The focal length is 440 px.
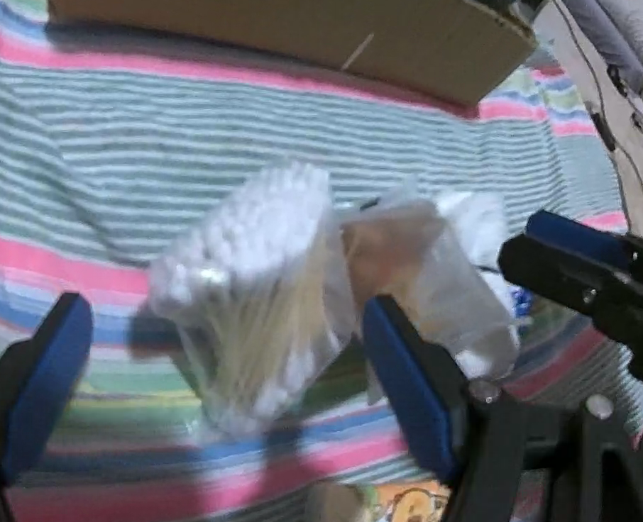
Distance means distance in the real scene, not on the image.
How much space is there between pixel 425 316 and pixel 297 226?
65mm

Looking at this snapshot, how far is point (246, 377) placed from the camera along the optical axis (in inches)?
4.85

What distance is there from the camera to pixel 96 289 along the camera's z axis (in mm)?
127

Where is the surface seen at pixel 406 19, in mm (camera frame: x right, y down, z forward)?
(44, -107, 176)

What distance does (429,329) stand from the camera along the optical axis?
15.6cm

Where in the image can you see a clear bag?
[426, 269]

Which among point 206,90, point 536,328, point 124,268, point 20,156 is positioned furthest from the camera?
point 536,328

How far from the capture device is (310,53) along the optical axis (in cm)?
19.0

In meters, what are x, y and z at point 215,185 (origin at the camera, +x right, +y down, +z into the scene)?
(-0.038, -0.027, 0.153)

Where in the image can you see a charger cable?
[602, 86]

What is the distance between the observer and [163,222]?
0.467 ft

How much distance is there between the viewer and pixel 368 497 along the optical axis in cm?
15.2

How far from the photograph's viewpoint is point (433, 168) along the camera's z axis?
0.730ft

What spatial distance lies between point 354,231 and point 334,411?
78 millimetres

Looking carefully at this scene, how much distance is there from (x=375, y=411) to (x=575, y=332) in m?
0.14

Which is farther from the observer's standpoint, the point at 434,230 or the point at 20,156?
the point at 434,230

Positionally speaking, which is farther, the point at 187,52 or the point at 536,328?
the point at 536,328

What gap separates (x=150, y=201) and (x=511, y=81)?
30.9cm

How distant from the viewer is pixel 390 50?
19.7 cm
